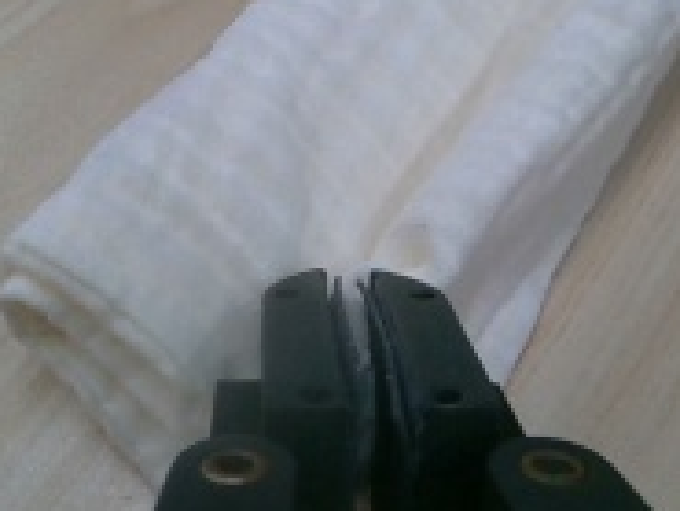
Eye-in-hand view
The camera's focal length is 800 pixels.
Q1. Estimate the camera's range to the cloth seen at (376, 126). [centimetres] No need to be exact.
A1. 13 centimetres

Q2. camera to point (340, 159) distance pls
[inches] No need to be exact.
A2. 5 inches

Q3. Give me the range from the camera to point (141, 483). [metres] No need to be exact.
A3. 0.10 metres

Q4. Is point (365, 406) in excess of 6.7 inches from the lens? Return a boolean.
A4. false

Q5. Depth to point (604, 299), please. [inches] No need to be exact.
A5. 5 inches

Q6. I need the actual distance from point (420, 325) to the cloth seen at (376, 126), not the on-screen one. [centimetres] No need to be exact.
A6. 5 centimetres

